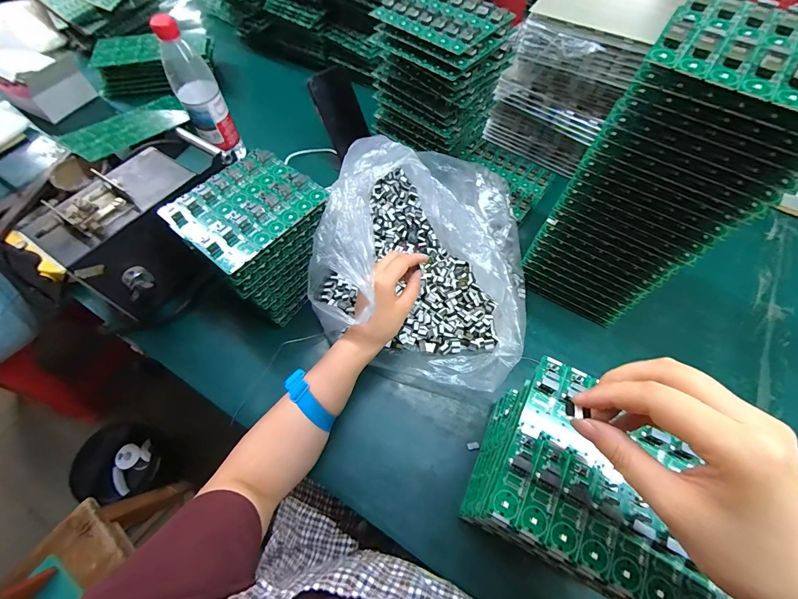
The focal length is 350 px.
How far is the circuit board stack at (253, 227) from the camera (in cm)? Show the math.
Edges: (168, 202), (289, 321)
Real size ~ 23.0 cm
Size in pixels = sqrt((289 - 168)**2 + (321 - 202)**2) = 170 px
Depth = focal length * real size / size in pixels = 350 * 23.0 / 170 = 47.4 cm
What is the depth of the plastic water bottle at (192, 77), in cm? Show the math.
Edges: (165, 13), (237, 158)
Real size ~ 26.4 cm
Size in pixels = sqrt((237 - 165)**2 + (158 - 13)**2) = 162 px
Depth = focal length * real size / size in pixels = 350 * 26.4 / 162 = 57.0 cm
